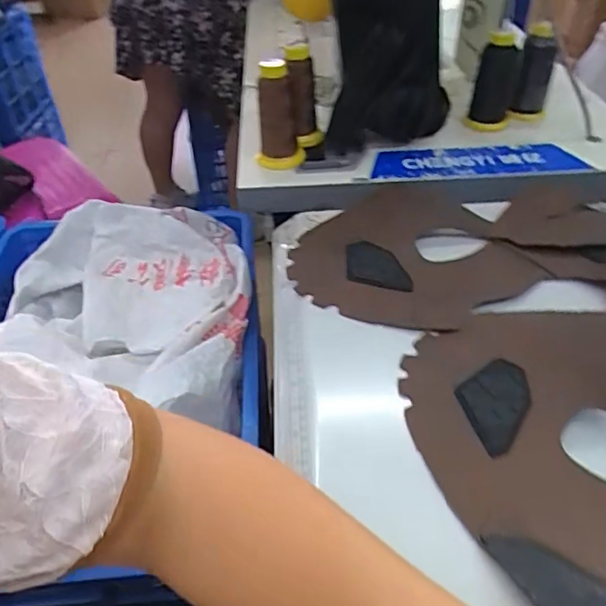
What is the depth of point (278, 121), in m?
0.652
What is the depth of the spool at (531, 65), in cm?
76.2
